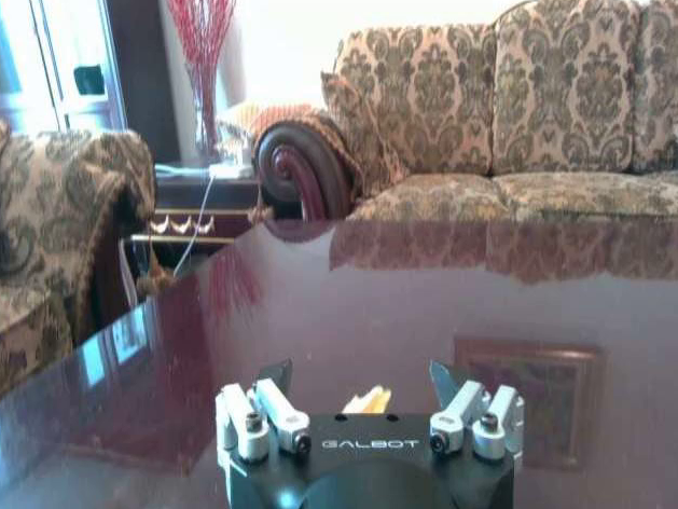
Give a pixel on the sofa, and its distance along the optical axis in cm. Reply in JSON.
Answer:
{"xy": [552, 114], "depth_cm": 145.9}

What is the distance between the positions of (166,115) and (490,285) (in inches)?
90.77

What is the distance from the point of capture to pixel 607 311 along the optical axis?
0.37 metres

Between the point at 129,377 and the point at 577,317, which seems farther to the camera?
the point at 577,317

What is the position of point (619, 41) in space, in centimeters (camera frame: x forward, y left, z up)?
(140.3, -112.6, 64.2)

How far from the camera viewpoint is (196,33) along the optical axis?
1972 mm

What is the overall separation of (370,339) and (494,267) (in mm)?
246

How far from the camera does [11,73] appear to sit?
2.07m

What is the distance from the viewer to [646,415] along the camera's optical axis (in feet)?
0.79

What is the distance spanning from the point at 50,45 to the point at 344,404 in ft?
8.10

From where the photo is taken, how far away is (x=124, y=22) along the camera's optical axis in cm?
191.3

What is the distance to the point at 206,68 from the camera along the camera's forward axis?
2.00 m

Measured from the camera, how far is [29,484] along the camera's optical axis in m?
0.22

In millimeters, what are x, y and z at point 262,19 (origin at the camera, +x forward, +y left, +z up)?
(2037, 444, 1017)

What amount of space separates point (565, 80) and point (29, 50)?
2.78 metres

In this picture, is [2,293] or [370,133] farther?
[370,133]

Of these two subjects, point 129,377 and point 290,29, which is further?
point 290,29

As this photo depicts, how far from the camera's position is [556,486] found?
0.20 metres
